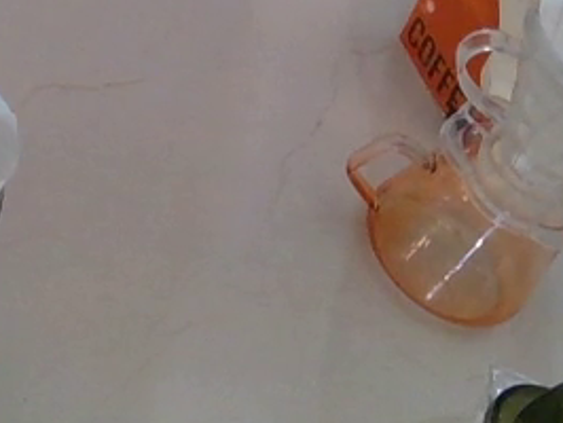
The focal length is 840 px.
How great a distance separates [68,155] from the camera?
0.45 m

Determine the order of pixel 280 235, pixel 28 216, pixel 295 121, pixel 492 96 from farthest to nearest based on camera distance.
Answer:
pixel 295 121, pixel 280 235, pixel 492 96, pixel 28 216

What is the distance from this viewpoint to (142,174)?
0.47m

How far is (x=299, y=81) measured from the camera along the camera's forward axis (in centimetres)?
57.9

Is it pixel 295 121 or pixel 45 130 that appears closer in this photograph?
pixel 45 130

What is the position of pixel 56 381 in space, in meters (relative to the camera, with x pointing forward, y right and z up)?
(0.377, -0.102, -0.077)

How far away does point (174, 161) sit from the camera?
48.5cm

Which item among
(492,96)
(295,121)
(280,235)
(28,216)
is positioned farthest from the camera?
(295,121)

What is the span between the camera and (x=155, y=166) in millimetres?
476

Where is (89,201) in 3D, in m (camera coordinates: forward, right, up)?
(0.442, -0.103, 0.005)

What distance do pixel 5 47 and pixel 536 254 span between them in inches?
12.96

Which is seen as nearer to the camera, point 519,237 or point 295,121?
point 519,237

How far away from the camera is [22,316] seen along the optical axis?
0.39m

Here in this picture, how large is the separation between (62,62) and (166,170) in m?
0.10

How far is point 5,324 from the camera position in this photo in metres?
0.38

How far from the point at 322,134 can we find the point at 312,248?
0.10 m

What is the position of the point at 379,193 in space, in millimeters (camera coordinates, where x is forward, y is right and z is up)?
(510, 56, 12)

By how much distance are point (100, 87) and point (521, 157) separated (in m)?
0.24

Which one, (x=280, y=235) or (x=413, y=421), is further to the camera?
(x=280, y=235)

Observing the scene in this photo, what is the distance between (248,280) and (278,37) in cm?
21.5

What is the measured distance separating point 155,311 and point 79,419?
70 mm

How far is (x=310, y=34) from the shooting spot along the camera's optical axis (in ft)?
2.02

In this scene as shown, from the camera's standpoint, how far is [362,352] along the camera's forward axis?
46.6 cm
